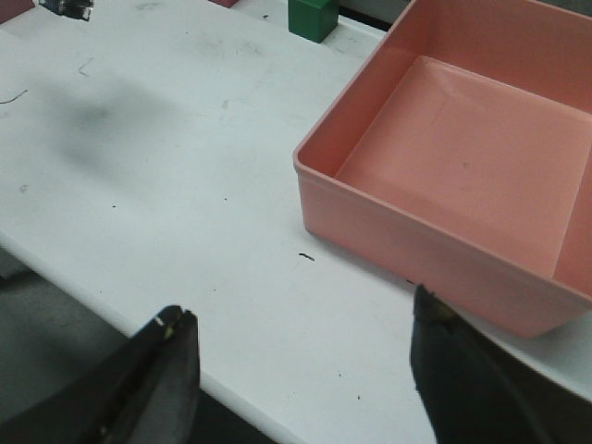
Measure the sideways offset of the pink bin seen at 445,168 from the jaws. In cm, please. Round it. Spell it out.

fifteen centimetres right

Please estimate how far the pink bin seen at 445,168 lies ahead of the gripper tips along its pointing axis. In cm, please. Round it. Spell it out.

thirty-six centimetres

